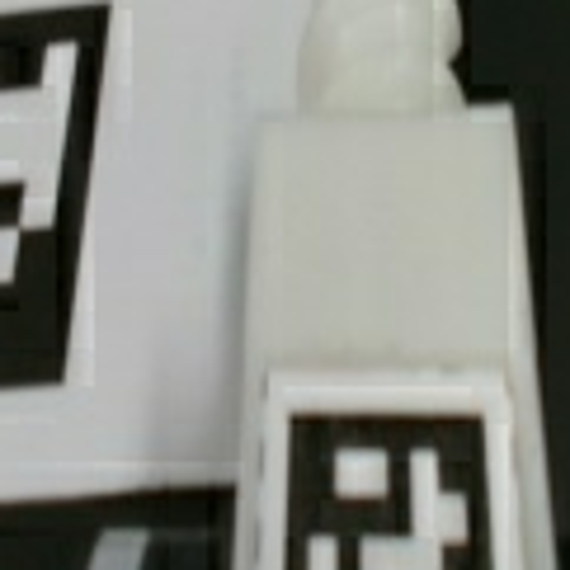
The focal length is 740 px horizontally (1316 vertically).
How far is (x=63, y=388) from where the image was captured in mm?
126

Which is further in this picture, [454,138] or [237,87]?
[237,87]

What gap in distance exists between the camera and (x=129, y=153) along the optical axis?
0.453 feet

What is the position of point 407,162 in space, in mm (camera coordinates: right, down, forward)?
(13, -7, 78)

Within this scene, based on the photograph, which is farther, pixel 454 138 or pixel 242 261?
pixel 242 261

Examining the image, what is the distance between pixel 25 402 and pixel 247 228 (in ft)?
0.13

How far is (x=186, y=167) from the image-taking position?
0.444 ft

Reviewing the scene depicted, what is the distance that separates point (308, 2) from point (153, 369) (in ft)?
0.17

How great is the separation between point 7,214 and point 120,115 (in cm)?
2.2

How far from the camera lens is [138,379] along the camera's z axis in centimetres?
12.4

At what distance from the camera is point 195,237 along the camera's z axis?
13.1 centimetres

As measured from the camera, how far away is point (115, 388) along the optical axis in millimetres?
124

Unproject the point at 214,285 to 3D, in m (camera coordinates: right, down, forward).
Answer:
(-0.012, 0.000, 0.127)

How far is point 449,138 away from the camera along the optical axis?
78mm

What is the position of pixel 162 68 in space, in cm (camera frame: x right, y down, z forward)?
(-2.4, -2.3, 14.3)

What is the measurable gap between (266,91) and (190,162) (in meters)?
0.02

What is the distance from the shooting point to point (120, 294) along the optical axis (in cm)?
12.9

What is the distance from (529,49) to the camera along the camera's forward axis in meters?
0.13

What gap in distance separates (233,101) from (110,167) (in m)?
0.02
